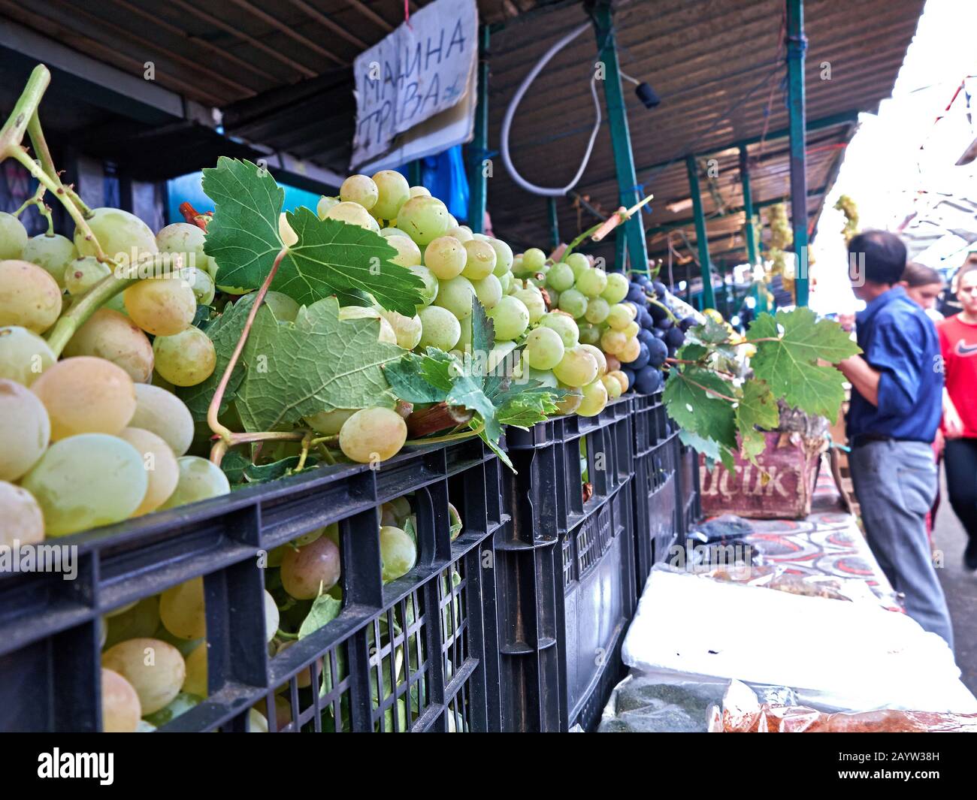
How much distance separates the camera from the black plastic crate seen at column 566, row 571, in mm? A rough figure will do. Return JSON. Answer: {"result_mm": 873}
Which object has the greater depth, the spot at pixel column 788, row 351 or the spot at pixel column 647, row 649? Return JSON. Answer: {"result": "spot at pixel column 788, row 351"}
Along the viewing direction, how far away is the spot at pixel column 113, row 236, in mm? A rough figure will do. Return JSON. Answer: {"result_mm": 604}
